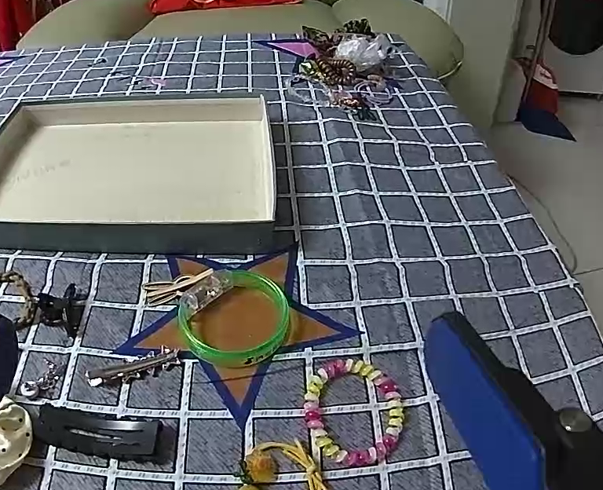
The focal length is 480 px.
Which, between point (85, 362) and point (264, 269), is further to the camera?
point (264, 269)

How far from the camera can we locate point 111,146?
47.8 cm

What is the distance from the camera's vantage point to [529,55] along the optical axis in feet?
5.223

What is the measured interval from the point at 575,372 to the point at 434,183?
0.239m

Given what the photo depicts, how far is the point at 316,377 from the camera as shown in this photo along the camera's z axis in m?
0.307

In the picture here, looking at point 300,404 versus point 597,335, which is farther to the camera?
point 597,335

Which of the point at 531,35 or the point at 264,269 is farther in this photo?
the point at 531,35

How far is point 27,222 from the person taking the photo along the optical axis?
0.340 m

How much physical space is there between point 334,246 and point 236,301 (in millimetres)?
96

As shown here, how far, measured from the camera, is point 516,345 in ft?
1.105

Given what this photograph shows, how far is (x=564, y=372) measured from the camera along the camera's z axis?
317 millimetres

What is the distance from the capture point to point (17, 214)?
391mm

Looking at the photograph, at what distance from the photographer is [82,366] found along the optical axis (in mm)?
297

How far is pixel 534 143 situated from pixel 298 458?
1.696 m

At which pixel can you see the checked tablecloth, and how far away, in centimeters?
(429, 195), 46.2 centimeters

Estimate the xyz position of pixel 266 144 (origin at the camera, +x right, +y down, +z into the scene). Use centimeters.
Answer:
(-3.4, -9.9, 47.0)

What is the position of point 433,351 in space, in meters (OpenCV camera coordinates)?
(0.032, 0.026, 0.113)

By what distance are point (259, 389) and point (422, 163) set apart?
305 mm
